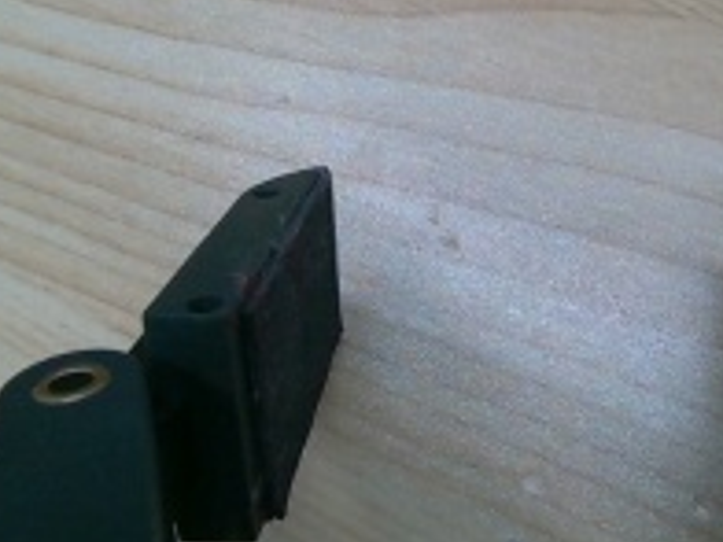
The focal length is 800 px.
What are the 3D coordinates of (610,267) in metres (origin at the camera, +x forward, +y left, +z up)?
(0.108, -0.035, 0.000)

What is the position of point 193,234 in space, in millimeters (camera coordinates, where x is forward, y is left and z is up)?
(119, 23, 6)

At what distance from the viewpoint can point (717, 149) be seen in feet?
0.37

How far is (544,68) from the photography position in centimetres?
12.3

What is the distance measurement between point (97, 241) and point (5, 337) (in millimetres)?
17

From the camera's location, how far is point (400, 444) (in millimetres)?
103

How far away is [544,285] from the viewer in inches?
4.28

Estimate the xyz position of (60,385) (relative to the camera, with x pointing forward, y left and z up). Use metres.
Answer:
(0.069, 0.023, -0.009)

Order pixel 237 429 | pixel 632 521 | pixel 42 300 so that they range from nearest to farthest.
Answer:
pixel 237 429 → pixel 632 521 → pixel 42 300

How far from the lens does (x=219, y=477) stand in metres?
0.07

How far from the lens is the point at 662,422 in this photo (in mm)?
99

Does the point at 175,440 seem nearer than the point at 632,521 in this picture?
Yes

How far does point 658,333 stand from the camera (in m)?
0.10

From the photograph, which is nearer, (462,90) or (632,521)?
(632,521)

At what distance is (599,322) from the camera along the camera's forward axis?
0.346 feet

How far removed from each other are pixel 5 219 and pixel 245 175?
3.5 centimetres

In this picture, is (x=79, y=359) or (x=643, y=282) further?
(x=643, y=282)

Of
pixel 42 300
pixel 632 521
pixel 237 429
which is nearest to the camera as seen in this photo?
pixel 237 429

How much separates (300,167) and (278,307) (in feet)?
0.17

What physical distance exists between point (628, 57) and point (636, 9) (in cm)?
1.0

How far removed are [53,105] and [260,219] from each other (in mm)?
65

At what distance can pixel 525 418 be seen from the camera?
10.1cm

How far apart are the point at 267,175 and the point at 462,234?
0.03 metres
